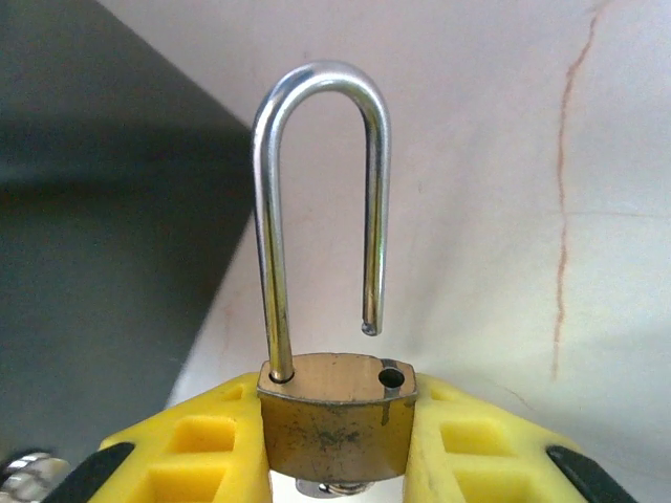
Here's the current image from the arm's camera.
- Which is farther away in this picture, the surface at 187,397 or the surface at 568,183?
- The surface at 187,397.
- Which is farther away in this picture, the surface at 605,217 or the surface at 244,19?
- The surface at 244,19.
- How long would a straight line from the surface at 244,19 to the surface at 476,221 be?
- 0.089 m.
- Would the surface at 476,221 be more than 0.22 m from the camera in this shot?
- No.
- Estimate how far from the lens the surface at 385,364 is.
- 0.085 m.
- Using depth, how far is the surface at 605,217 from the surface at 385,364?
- 0.052 m.
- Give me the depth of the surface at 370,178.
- 0.077 m.
